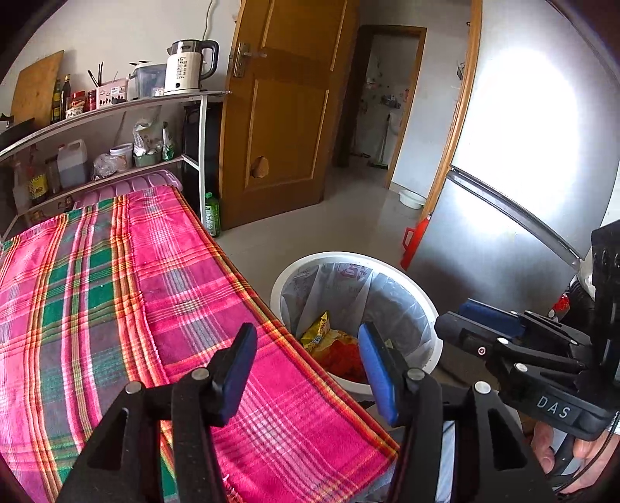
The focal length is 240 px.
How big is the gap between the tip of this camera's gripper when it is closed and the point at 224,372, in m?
0.061

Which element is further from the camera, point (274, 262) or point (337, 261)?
point (274, 262)

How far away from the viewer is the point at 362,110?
2.642 m

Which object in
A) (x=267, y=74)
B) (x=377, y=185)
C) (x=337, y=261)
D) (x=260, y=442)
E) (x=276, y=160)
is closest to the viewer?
(x=260, y=442)

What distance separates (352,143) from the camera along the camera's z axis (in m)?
2.840

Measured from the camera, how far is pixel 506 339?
0.299 feet

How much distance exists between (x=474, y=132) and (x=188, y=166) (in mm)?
1240

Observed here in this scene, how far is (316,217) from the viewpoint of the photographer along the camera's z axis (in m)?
1.538

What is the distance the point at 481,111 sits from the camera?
0.395 meters

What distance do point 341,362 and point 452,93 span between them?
2.426m

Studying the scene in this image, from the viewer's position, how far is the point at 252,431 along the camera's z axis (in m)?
0.131

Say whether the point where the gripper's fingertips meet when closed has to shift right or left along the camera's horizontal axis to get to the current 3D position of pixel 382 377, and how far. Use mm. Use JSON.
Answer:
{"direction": "right", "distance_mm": 29}

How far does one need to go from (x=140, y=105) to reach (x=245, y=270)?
0.843m

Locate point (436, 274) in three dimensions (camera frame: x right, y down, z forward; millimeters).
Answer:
(402, 27, 665)

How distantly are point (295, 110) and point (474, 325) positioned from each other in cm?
132.2

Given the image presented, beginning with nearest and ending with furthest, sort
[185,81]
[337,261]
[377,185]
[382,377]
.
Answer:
[382,377]
[337,261]
[185,81]
[377,185]

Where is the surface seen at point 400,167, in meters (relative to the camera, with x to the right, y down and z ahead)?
(0.985, -1.043, 2.229)

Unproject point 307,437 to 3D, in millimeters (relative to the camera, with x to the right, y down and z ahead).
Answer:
(1, 118, 133)

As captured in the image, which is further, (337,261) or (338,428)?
(337,261)

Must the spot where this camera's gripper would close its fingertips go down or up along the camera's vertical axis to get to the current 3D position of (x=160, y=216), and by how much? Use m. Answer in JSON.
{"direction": "up", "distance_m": 0.114}

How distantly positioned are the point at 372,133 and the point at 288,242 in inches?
106.89

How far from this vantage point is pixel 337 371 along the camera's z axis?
1.118 feet

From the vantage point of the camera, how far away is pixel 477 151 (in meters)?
0.454

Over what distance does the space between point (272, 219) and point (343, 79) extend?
3.347 ft

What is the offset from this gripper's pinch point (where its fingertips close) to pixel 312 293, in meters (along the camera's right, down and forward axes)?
(0.010, 0.011, 0.263)

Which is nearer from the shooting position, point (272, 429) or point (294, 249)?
point (272, 429)

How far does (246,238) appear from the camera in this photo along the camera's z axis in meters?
1.216
